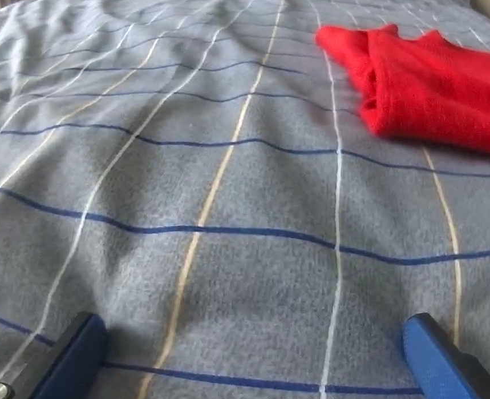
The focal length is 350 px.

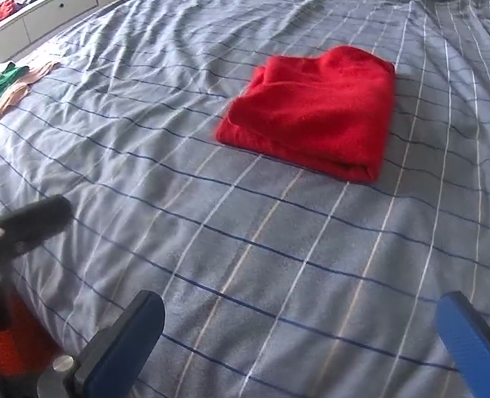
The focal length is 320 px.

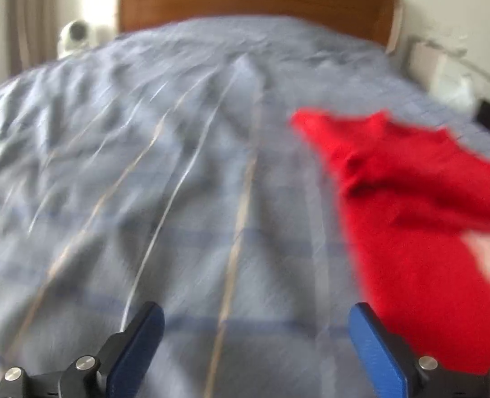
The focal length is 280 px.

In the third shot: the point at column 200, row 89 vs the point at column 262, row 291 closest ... the point at column 262, row 291
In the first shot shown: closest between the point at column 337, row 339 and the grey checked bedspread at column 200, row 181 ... the point at column 337, row 339
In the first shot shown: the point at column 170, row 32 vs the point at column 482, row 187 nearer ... the point at column 482, row 187
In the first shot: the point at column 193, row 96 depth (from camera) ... 200 mm
